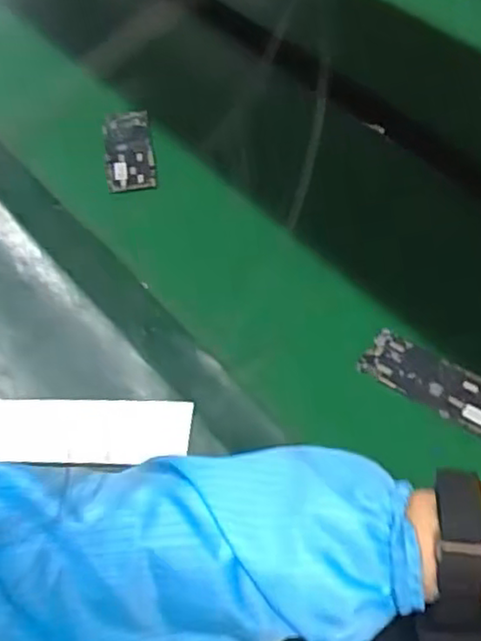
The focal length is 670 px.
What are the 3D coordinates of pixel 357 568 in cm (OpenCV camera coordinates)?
(5.5, 11.4, 30.4)

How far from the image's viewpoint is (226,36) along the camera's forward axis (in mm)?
850

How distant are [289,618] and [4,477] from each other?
14.8 cm

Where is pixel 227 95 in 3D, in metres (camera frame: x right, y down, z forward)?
(-0.014, -0.297, 0.885)

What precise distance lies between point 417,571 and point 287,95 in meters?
0.666

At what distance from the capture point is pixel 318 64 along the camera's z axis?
0.790m

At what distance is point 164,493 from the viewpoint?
32.8 cm

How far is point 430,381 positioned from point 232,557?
224 mm

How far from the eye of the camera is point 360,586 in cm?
30.4

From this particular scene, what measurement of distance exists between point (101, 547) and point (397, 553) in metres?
0.136

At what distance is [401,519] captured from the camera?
315 millimetres

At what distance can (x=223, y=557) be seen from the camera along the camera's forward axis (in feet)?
1.021

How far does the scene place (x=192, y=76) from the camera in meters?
0.908

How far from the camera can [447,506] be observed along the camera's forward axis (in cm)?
32.2

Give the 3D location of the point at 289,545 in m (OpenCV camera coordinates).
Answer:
(0.024, 0.105, 0.310)

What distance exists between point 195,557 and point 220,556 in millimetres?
12

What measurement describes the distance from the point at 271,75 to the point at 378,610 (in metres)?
0.690

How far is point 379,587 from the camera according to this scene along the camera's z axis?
30.5 cm
